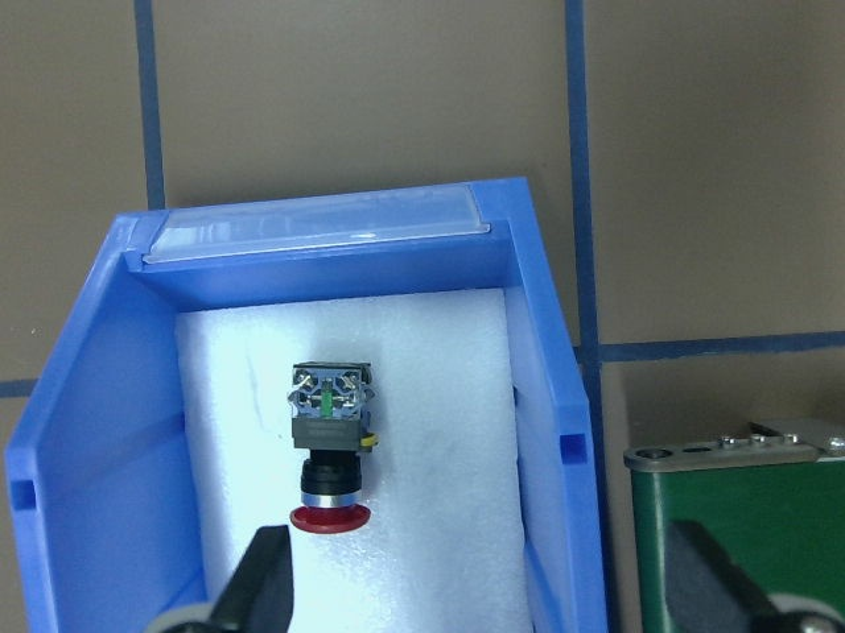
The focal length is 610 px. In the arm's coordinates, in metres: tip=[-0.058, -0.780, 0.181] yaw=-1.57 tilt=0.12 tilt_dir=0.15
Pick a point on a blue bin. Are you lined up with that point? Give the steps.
Blue bin: at (98, 468)
Spot straight below the gripper: (459, 432)
Gap right in the picture ≈ -0.150 m
Gap up in the picture ≈ 0.000 m
Picture right, in the arm's axes = (cos(yaw), sin(yaw)) = (cos(-1.57), sin(-1.57)) = (0.001, -1.000)
Picture up, in the arm's axes = (-sin(yaw), cos(yaw)) = (1.000, 0.001)
Move = gap right × picture right + gap up × picture up = -0.150 × (0.001, -1.000) + 0.000 × (1.000, 0.001) = (0.000, 0.150) m
Target = tip + move = (-0.058, -0.780) + (0.000, 0.150) = (-0.058, -0.630) m
Distance to move = √(0.000² + 0.150²) = 0.150 m
Lined up (within 0.02 m)? 0.150 ≥ 0.02, so no
